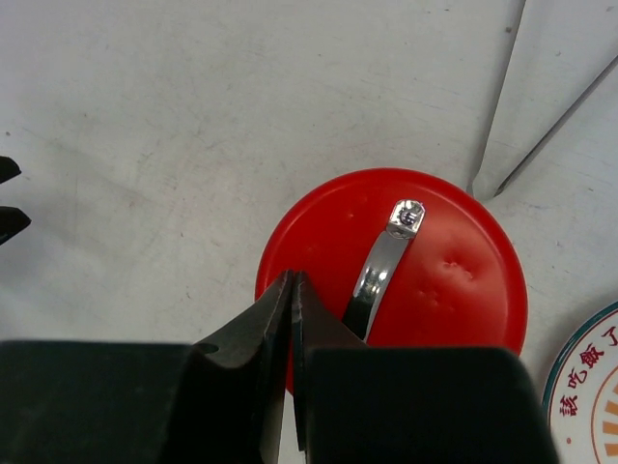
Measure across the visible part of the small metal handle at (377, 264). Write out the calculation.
Actual size ≈ 1.0 cm
Endpoints: (366, 259), (393, 272)
Size in pixels = sqrt((393 - 366)^2 + (272 - 259)^2) = 30 px
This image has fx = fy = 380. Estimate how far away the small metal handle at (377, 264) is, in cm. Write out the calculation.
Depth = focal length * actual size / size in pixels = 380 * 1.0 / 30 = 12.7 cm
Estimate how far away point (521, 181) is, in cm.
29.2
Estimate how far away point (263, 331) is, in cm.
8.7
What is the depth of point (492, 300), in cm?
13.4
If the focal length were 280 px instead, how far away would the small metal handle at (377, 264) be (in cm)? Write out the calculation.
Depth = focal length * actual size / size in pixels = 280 * 1.0 / 30 = 9.3 cm
